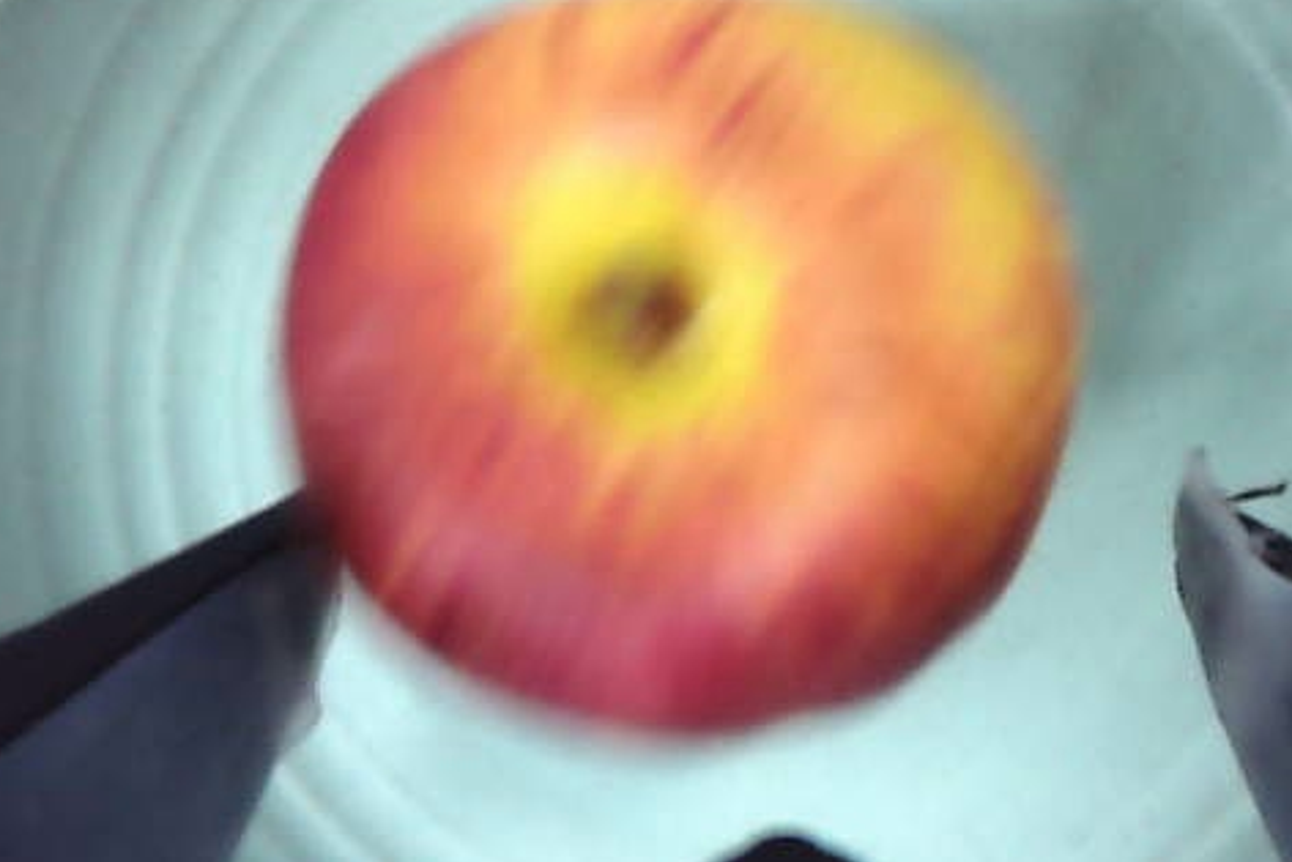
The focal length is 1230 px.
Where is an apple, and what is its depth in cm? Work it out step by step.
Position in the image: (680, 329)
Endpoints: (286, 354), (1077, 354)
Apparent span = 1077 - 286 = 791 px
Physical span ≈ 6.2 cm
Depth = focal length * physical span / apparent span = 1230 * 6.2 / 791 = 9.6 cm
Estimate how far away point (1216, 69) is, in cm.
14.7
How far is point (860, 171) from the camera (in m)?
0.09
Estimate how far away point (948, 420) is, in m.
0.09
